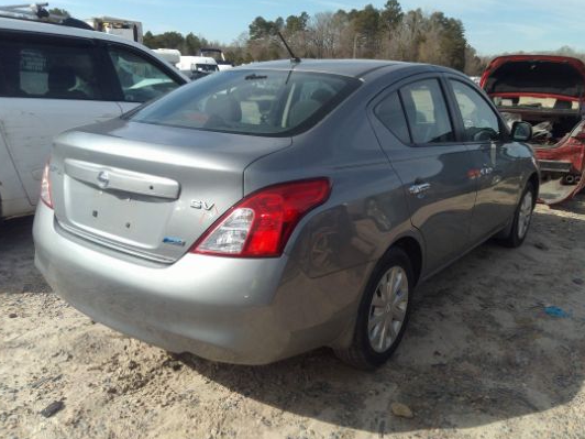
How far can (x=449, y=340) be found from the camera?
3315 mm

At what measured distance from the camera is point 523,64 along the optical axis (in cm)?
779

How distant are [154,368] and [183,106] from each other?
149 centimetres

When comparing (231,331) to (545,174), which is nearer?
(231,331)

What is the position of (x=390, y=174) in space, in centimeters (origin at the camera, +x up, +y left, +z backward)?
(24, -52, -275)

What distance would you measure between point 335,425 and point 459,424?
0.61 meters

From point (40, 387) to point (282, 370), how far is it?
1.26 metres

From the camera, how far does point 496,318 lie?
365 centimetres

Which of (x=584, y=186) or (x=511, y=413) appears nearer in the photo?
(x=511, y=413)

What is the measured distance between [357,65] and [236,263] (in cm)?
172

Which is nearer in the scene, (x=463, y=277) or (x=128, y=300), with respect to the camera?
(x=128, y=300)

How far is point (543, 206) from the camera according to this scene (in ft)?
22.6

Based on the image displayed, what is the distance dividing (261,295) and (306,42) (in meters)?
52.2

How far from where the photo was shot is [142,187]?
7.46ft

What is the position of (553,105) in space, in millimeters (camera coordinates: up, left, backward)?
(1805, -4122, -8119)

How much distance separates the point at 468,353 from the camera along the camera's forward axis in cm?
318

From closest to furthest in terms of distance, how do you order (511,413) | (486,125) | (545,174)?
(511,413) → (486,125) → (545,174)

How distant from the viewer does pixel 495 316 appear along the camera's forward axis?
12.1 feet

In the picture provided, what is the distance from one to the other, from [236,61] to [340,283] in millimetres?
55441

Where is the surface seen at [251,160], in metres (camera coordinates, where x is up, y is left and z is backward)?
(0.25, 0.17, -2.18)

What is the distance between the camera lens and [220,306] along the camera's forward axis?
212 centimetres

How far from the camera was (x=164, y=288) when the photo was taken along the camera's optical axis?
7.21 ft

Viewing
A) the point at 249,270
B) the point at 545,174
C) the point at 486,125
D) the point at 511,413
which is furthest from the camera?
the point at 545,174
